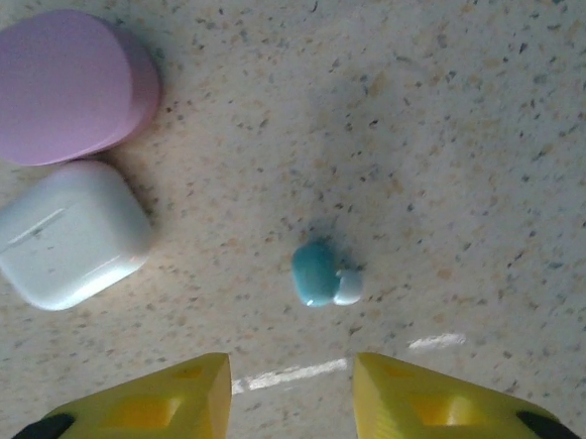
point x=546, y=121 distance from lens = 12.3cm.
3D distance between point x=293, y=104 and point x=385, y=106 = 3.0cm.
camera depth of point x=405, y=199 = 13.5cm.
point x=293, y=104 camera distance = 13.2cm.
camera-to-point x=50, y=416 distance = 6.2cm.
